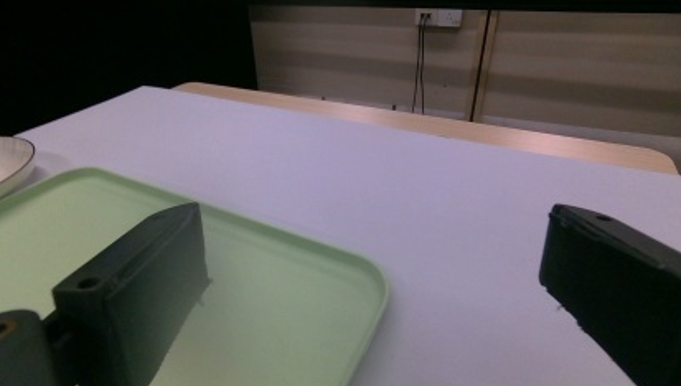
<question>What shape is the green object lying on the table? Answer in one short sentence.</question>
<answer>It looks like a rectangle with rounded corners.</answer>
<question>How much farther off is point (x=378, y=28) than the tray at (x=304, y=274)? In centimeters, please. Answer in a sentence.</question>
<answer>I'd say 120.1 cm.</answer>
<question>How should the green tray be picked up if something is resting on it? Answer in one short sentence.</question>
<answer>Hold it by opposite edges and keep it level.</answer>
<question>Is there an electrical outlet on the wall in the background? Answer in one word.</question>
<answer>Yes</answer>
